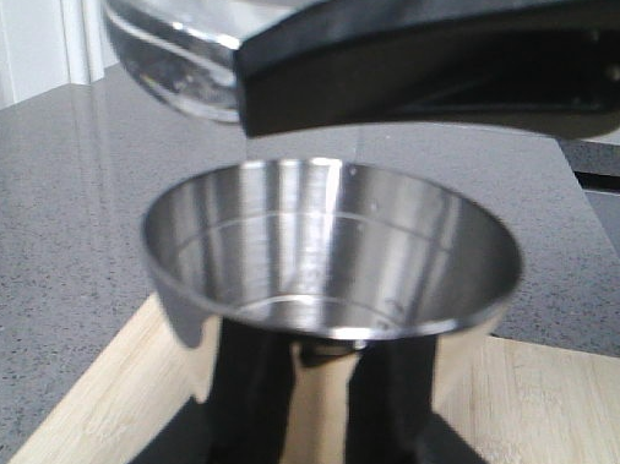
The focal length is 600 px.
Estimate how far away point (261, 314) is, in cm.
12.7
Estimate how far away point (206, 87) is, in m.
0.093
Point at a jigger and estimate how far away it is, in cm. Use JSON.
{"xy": [328, 288], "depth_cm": 13.0}
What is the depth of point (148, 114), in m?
0.710
